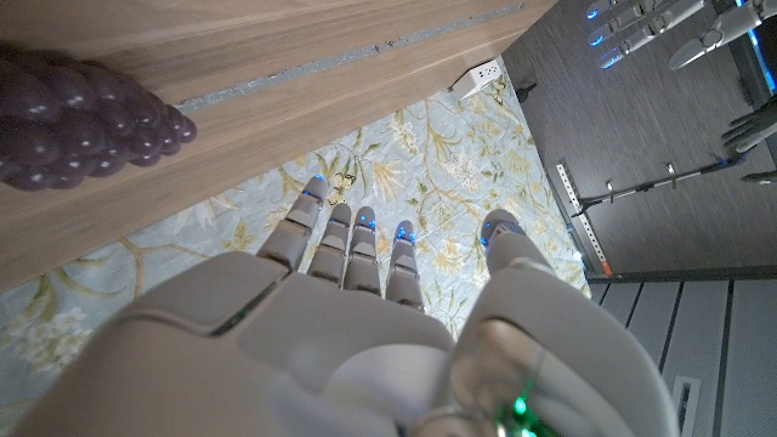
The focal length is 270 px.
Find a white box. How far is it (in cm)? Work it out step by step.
Location: (481, 79)
Opposite edges: (450, 93), (499, 66)
Size in the image = √((499 - 450)² + (93 - 66)²) = 56 px
Physical size ≈ 15.6 cm
Depth = focal length × physical size / size in the image = 270 × 15.6 / 56 = 75.2 cm
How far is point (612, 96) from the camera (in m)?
1.588
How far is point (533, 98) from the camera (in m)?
1.849
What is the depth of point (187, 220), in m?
0.433
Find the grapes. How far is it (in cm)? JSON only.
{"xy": [74, 128], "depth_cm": 13.3}
